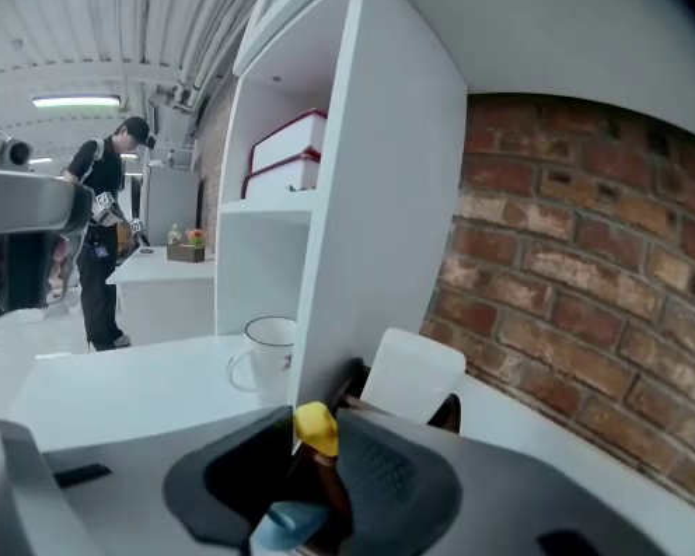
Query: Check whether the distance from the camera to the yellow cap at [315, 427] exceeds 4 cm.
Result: yes
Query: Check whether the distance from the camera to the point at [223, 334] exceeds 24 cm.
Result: yes
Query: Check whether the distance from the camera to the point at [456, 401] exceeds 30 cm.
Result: no
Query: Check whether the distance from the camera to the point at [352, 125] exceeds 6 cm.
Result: yes
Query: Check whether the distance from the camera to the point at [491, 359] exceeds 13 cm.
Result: yes
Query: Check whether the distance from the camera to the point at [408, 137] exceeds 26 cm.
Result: no
